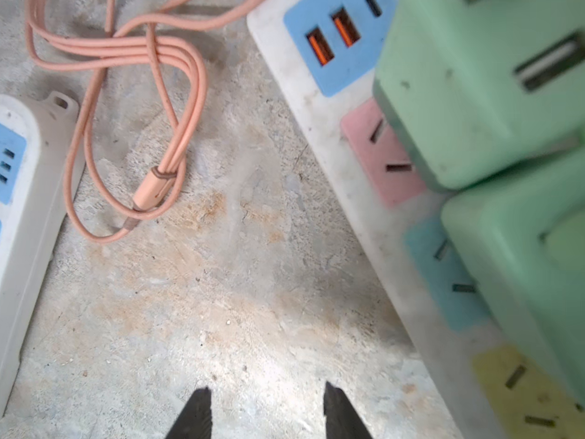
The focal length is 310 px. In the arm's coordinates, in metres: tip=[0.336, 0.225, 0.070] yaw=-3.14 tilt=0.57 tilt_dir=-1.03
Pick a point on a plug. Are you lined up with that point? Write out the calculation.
Plug: at (504, 66)
Where the gripper would land: (300, 345)
Error right in the image ~ 0.052 m
Error up in the image ~ 0.076 m
Image right, in the arm's axes = (cos(yaw), sin(yaw)) = (cos(-3.14), sin(-3.14)) = (-1.000, -0.002)
Image up, in the arm's axes = (-sin(yaw), cos(yaw)) = (0.002, -1.000)
Move = error right * image right + error up * image up = 0.052 * (-1.000, -0.002) + 0.076 * (0.002, -1.000) = (-0.052, -0.076) m
New position = tip + move = (0.336, 0.225) + (-0.052, -0.076) = (0.284, 0.149) m
Length of the move = sqrt((-0.052)**2 + (-0.076)**2) = 0.092 m
Lined up (within 0.02 m)? 0.092 >= 0.02, so no
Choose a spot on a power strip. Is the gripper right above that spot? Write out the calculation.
Power strip: at (6, 215)
Where the gripper would land: (300, 345)
Error right in the image ~ -0.146 m
Error up in the image ~ 0.058 m
Image right, in the arm's axes = (cos(yaw), sin(yaw)) = (cos(-3.14), sin(-3.14)) = (-1.000, -0.002)
Image up, in the arm's axes = (-sin(yaw), cos(yaw)) = (0.002, -1.000)
Move = error right * image right + error up * image up = -0.146 * (-1.000, -0.002) + 0.058 * (0.002, -1.000) = (0.146, -0.058) m
New position = tip + move = (0.336, 0.225) + (0.146, -0.058) = (0.482, 0.167) m
Length of the move = sqrt(0.146**2 + (-0.058)**2) = 0.157 m
Lined up (within 0.02 m)? 0.157 >= 0.02, so no
